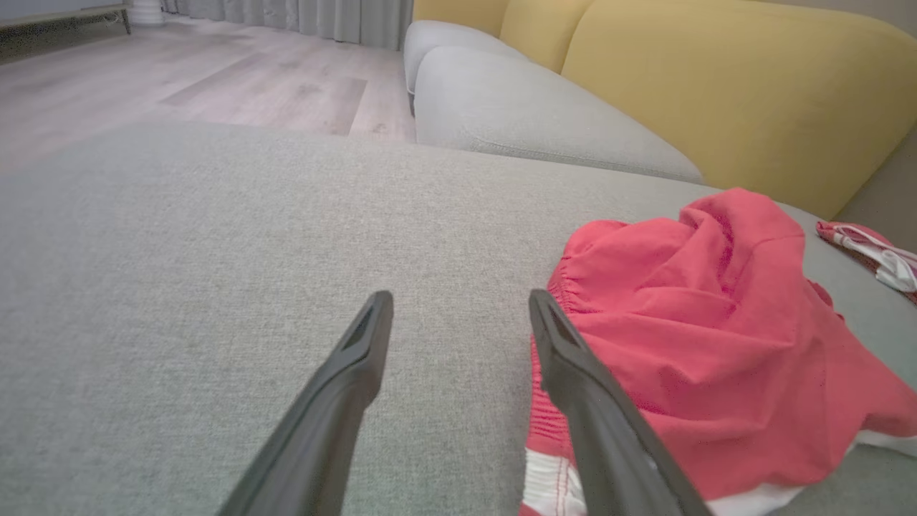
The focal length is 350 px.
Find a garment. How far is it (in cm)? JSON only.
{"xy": [701, 358], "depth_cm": 15.6}
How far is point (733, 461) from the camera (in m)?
0.155
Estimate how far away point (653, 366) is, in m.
0.149
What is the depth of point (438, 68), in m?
1.094
